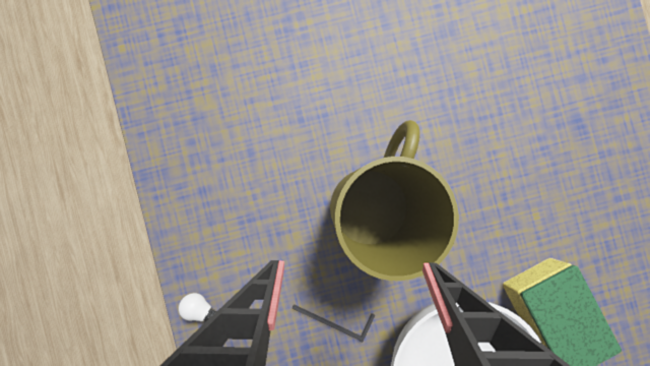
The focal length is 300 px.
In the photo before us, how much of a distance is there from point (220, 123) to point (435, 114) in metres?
0.218

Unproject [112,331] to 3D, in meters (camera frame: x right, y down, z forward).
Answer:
(-0.642, 0.449, 0.903)

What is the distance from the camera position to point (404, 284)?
0.991ft

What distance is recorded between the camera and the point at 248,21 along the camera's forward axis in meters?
0.305

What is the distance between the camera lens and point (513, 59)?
1.008 ft

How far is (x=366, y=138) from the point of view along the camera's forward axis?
0.304m

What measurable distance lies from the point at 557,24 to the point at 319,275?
0.354m

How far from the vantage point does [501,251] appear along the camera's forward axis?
0.304m

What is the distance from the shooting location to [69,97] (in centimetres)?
91.4

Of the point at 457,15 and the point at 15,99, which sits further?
the point at 15,99

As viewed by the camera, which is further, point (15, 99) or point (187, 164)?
point (15, 99)

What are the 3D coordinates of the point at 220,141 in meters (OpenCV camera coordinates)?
(-0.105, -0.042, 0.303)

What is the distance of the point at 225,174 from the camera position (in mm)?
302

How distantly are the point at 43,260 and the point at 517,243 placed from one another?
4.000ft

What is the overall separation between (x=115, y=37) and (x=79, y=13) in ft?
2.950

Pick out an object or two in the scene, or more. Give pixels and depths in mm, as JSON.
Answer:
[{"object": "bulb", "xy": [195, 308], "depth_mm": 278}, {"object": "mug", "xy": [395, 211], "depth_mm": 299}, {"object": "hex key", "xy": [337, 326], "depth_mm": 296}, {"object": "sponge", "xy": [563, 312], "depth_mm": 270}]

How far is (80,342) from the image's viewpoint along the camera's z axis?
90.1 cm
